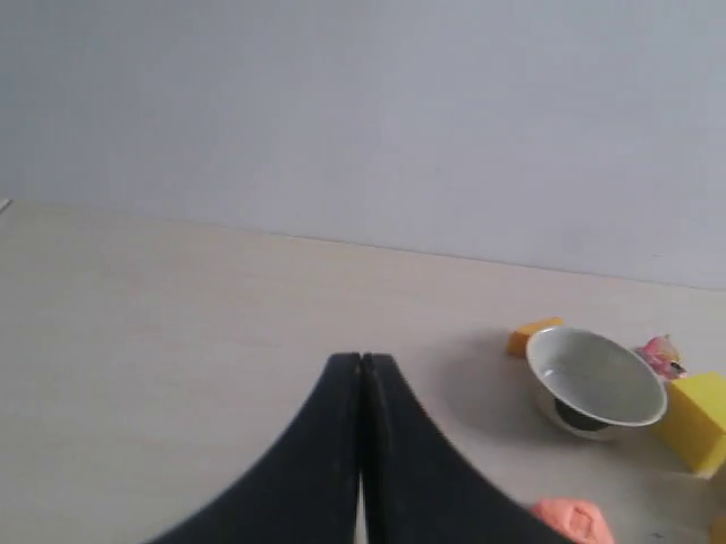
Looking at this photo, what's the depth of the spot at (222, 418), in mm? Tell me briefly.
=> Looks like 481 mm.
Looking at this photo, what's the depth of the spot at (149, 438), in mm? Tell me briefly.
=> Looks like 454 mm.
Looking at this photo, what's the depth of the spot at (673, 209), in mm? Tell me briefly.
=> Looks like 735 mm.
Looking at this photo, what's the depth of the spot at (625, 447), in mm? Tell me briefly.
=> Looks like 523 mm.
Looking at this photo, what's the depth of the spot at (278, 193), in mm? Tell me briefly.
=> Looks like 714 mm.
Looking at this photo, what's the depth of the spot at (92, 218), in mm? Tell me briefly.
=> Looks like 711 mm.
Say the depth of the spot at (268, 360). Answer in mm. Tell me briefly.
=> About 547 mm from the camera.
